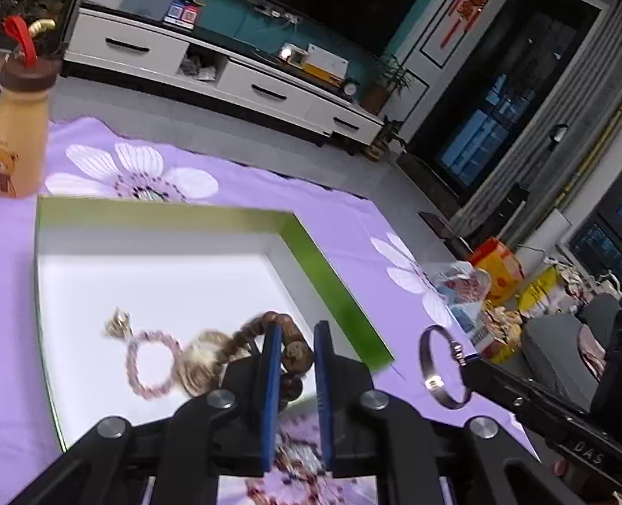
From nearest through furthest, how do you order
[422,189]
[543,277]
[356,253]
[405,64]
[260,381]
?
[260,381] → [356,253] → [543,277] → [405,64] → [422,189]

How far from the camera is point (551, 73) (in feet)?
6.99

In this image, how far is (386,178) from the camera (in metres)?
2.58

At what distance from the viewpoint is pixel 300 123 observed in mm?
2080

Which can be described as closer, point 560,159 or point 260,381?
point 260,381

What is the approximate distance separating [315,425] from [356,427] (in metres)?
0.25

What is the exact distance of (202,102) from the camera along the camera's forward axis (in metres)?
1.75

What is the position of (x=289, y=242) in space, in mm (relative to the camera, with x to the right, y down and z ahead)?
(-25, -12, 408)

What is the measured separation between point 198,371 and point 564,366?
1113mm

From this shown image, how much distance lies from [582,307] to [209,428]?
185.7 cm

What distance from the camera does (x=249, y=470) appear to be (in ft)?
0.22

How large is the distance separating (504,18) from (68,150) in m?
3.28

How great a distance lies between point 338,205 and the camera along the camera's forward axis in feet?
2.21

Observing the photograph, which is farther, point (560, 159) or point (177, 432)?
point (560, 159)

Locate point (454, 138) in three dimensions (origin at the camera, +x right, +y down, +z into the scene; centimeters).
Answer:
(129.5, -101.0, 289.2)

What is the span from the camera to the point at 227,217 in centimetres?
35.2

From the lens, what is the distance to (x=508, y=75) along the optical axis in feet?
8.08

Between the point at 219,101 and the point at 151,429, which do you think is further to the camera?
the point at 219,101

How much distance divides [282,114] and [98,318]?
6.345 ft

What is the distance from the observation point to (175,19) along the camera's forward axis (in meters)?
1.39

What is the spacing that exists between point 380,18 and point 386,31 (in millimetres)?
113

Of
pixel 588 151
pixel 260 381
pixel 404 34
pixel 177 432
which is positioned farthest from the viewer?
pixel 404 34

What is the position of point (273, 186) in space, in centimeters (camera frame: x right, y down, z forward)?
(-6.2, -11.0, 58.9)
